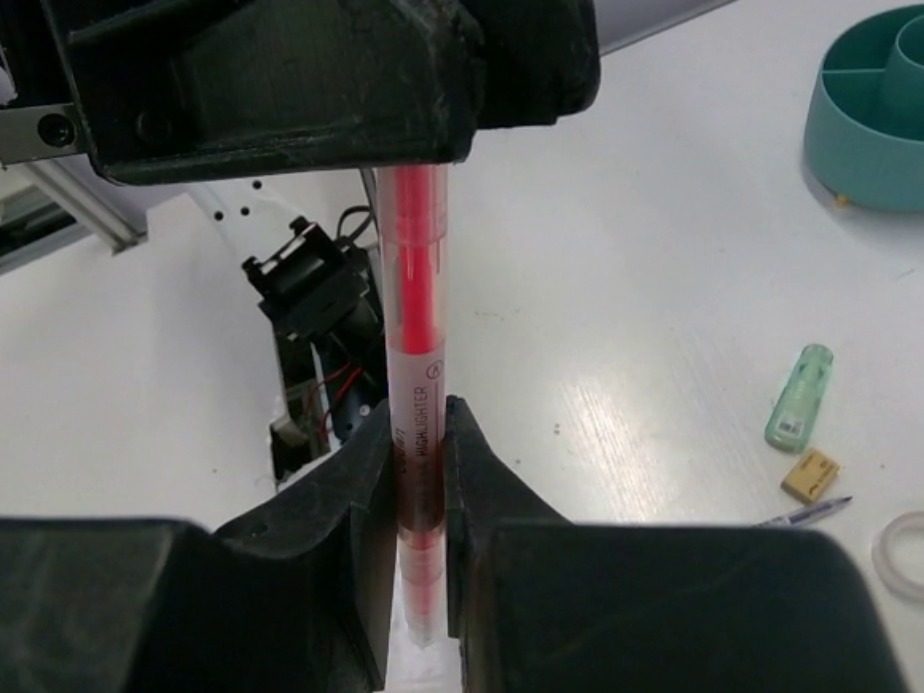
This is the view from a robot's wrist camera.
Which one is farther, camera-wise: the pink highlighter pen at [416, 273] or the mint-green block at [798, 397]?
mint-green block
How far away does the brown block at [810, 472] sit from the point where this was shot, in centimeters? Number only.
42.1
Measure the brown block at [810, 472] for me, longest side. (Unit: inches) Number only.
1.4
